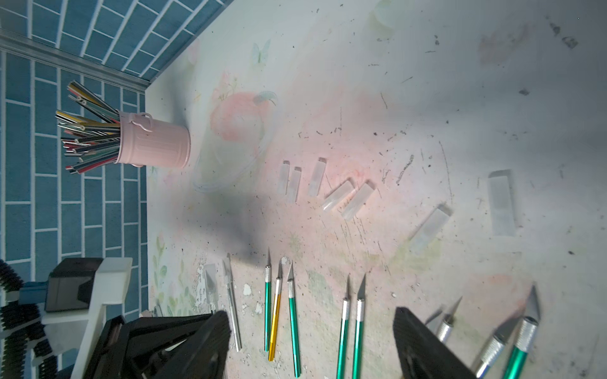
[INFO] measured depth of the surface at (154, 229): 596 mm
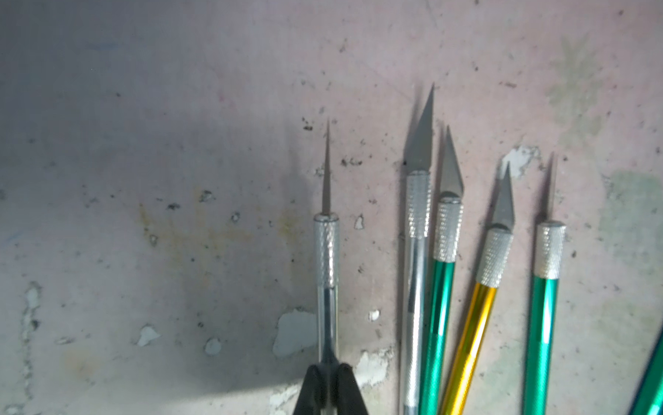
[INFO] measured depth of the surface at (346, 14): 78 mm
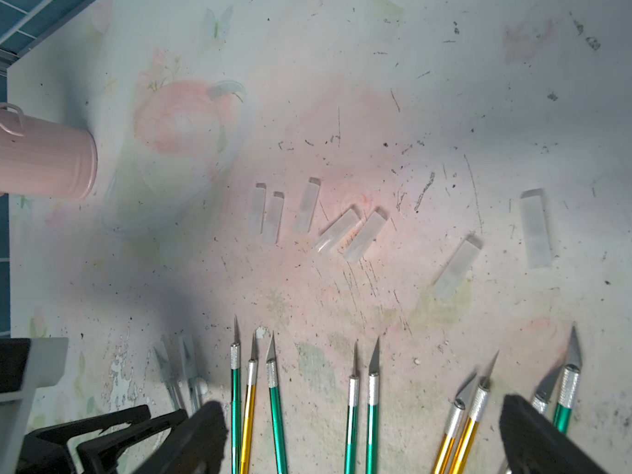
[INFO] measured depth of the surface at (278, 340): 285 mm
